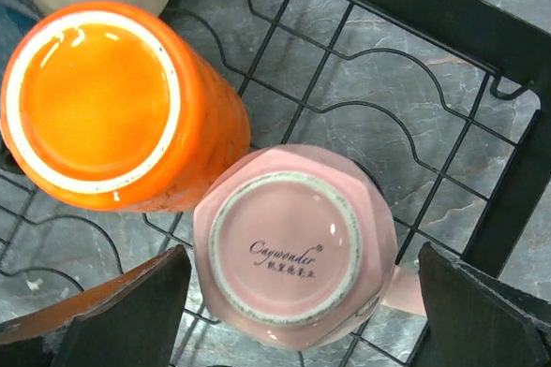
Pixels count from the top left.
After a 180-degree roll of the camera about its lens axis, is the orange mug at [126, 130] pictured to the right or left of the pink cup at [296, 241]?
right

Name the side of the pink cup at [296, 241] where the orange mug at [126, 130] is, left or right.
left

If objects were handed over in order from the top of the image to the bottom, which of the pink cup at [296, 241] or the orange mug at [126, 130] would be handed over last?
the pink cup

